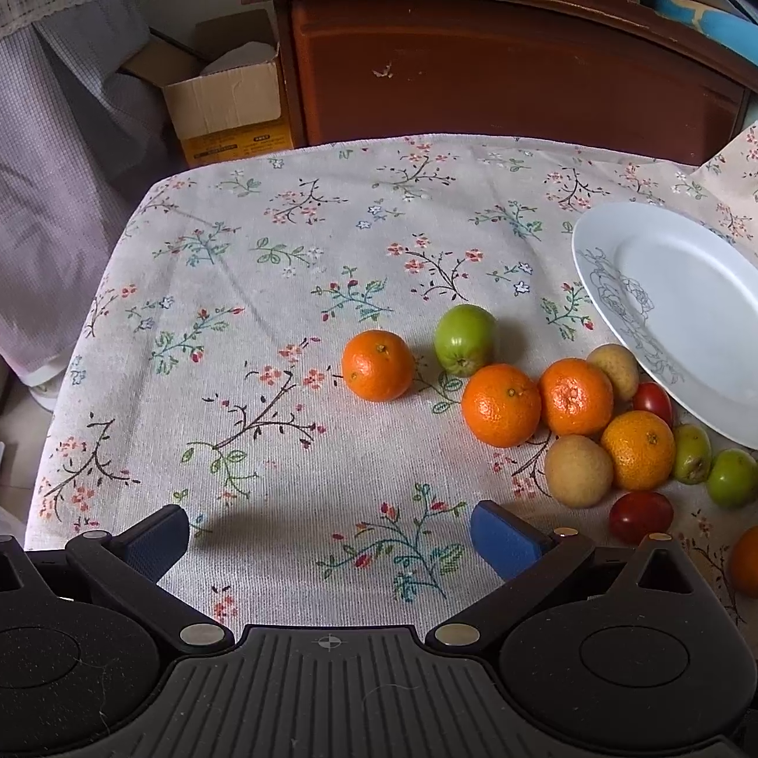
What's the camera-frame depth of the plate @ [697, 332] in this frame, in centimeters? It's about 18.7 centimeters away.
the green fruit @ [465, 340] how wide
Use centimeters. 2.6 centimeters, roughly.
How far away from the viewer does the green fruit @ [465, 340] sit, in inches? Close to 6.8 inches.
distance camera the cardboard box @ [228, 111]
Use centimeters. Somewhere near 38.1 centimeters.
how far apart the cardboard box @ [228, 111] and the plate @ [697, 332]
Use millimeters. Approximately 466 millimeters.
